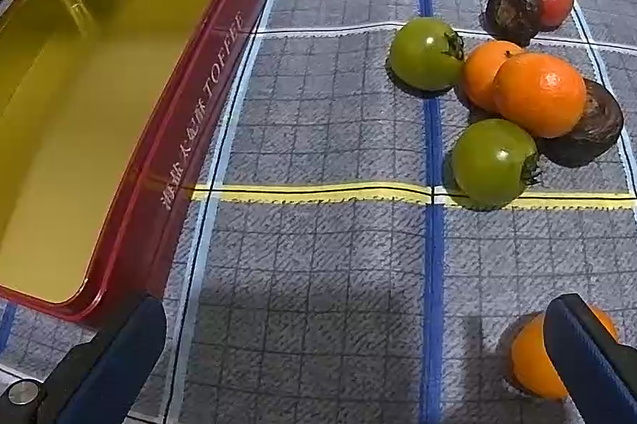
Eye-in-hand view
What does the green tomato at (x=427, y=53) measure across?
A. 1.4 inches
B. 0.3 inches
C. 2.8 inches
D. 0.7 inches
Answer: A.
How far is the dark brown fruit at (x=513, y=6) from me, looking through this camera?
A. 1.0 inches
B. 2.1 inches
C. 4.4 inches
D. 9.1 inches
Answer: D.
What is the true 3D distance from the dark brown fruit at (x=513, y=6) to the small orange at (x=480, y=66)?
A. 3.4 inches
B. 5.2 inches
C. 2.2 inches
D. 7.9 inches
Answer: C.
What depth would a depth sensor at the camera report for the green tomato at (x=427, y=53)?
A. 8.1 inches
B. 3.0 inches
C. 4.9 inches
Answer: A.
